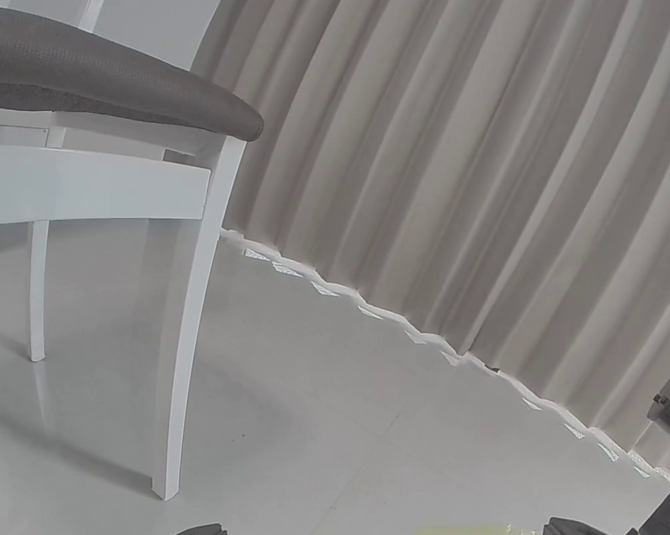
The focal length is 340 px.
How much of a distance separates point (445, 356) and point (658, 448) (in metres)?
0.974

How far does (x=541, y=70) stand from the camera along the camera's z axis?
107.1 centimetres

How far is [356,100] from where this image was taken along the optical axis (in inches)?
56.32

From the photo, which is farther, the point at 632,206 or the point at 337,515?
the point at 632,206

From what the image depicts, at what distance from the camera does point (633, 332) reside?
94.8 centimetres

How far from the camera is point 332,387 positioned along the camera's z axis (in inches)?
29.57

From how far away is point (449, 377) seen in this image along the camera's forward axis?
1039 mm

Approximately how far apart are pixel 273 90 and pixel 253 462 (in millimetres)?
1587

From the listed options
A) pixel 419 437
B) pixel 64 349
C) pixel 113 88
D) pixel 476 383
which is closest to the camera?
pixel 113 88

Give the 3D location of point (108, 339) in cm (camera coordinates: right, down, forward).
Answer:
(-46.3, 12.1, 63.1)

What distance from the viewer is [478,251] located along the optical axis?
1.233m

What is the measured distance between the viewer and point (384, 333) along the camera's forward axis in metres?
1.210

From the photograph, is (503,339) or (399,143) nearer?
(503,339)

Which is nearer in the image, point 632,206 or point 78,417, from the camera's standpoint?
point 78,417

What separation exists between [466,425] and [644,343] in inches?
30.48

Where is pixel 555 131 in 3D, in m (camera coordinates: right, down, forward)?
(0.745, -0.520, 1.069)

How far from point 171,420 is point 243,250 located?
1.304 metres

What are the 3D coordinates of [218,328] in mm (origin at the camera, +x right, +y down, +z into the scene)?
(-290, 142, 833)

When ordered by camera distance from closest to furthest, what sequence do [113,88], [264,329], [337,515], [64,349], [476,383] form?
[113,88], [337,515], [64,349], [264,329], [476,383]

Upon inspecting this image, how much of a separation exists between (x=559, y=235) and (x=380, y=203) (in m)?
0.691

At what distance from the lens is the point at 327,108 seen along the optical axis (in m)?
1.522

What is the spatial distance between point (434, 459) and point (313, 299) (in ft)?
2.583

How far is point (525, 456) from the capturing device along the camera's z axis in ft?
2.358
